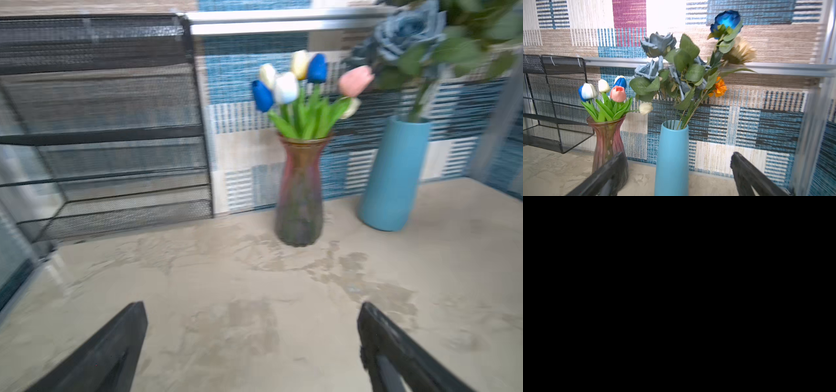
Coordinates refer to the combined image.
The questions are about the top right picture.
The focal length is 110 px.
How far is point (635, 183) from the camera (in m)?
0.37
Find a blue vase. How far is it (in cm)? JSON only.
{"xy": [672, 159], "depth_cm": 26.7}
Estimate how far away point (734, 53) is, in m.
0.26
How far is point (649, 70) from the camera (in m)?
0.24
